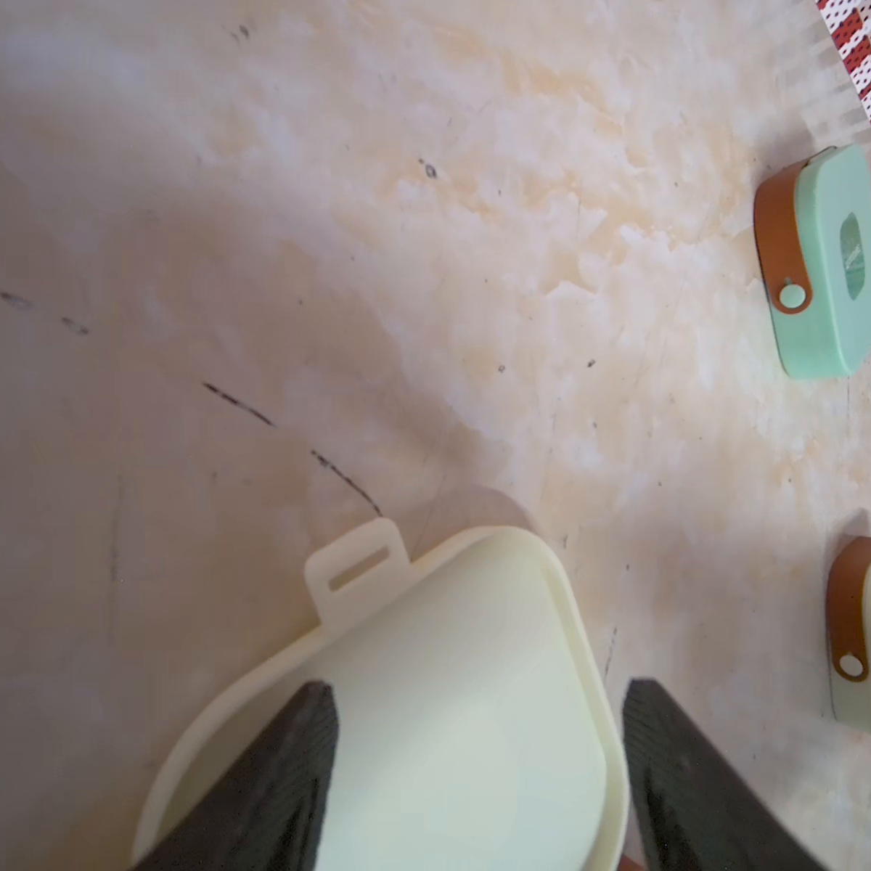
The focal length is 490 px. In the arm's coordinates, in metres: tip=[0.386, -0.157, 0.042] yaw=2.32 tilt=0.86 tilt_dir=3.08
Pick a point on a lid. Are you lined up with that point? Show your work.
Lid: pixel (477, 775)
Going straight down, the gripper lands at: (409, 669)
Error right in the picture ~ 0.019 m
Error up in the picture ~ -0.029 m
Picture right, in the arm's axes = (cos(yaw), sin(yaw)) = (cos(2.32), sin(2.32)) = (-0.681, 0.732)
Picture up, in the arm's axes = (-sin(yaw), cos(yaw)) = (-0.732, -0.681)
Move = error right * picture right + error up * picture up = 0.019 * (-0.681, 0.732) + (-0.029) * (-0.732, -0.681) = (0.008, 0.034) m
Target = tip + move = (0.386, -0.157) + (0.008, 0.034) = (0.394, -0.123) m
Distance to move = sqrt(0.008**2 + 0.034**2) = 0.035 m
Lined up (within 0.02 m)? 0.035 >= 0.02, so no
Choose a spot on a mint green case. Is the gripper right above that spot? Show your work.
Mint green case: pixel (826, 337)
Going straight down, the gripper lands at: (409, 669)
Error right in the picture ~ 0.227 m
Error up in the picture ~ 0.106 m
Picture right, in the arm's axes = (cos(yaw), sin(yaw)) = (cos(2.32), sin(2.32)) = (-0.681, 0.732)
Picture up, in the arm's axes = (-sin(yaw), cos(yaw)) = (-0.732, -0.681)
Move = error right * picture right + error up * picture up = 0.227 * (-0.681, 0.732) + 0.106 * (-0.732, -0.681) = (-0.232, 0.094) m
Target = tip + move = (0.386, -0.157) + (-0.232, 0.094) = (0.154, -0.063) m
Distance to move = sqrt((-0.232)**2 + 0.094**2) = 0.250 m
Lined up (within 0.02 m)? 0.250 >= 0.02, so no
